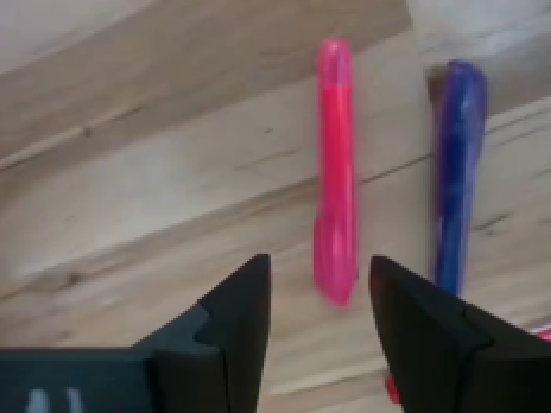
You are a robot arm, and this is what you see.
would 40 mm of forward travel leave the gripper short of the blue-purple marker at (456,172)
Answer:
no
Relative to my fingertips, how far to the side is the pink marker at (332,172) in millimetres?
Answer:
right: 3 mm
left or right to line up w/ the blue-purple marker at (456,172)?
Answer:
right
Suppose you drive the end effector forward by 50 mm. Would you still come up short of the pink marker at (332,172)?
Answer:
no
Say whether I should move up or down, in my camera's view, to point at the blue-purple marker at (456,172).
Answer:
up
